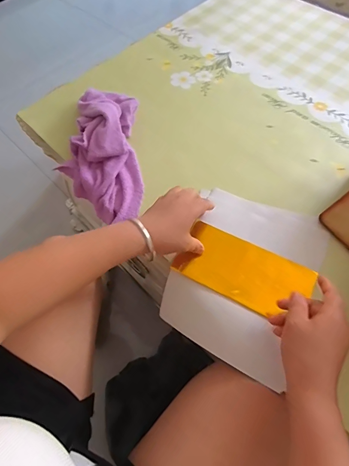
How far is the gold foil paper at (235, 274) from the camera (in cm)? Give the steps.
Opposite edges: (191, 233), (314, 287)
Physical span ≈ 19.9 cm
Apparent span = √((314 - 191)² + (287 - 233)²) = 134 px
Focal length ≈ 340 px
Distance = focal length · physical span / apparent span = 340 · 19.9 / 134 = 50.5 cm
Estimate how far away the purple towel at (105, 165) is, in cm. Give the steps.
Opposite edges: (97, 89), (105, 224)
Physical span ≈ 24.8 cm
Apparent span = √((105 - 97)² + (224 - 89)²) = 135 px
Distance = focal length · physical span / apparent span = 340 · 24.8 / 135 = 62.5 cm
